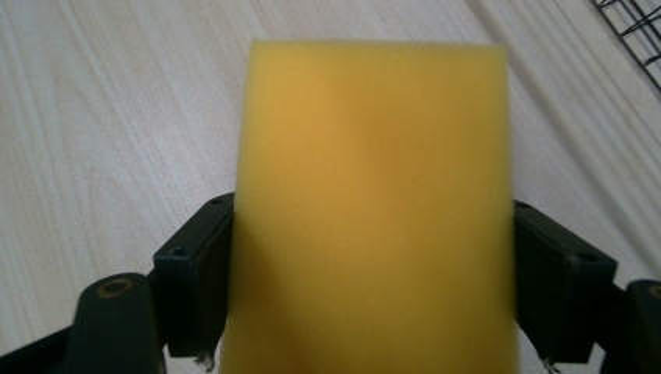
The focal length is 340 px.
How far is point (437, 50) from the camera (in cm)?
8.7
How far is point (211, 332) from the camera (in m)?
0.072
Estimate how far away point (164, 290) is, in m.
0.065
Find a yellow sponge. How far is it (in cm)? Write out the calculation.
Position in the image: (373, 287)
Endpoints: (236, 208), (510, 208)
Size in pixels = 510 - 236 = 274 px
Real size ≈ 6.8 cm
Distance from the camera = focal length · real size / size in pixels = 340 · 6.8 / 274 = 8.4 cm
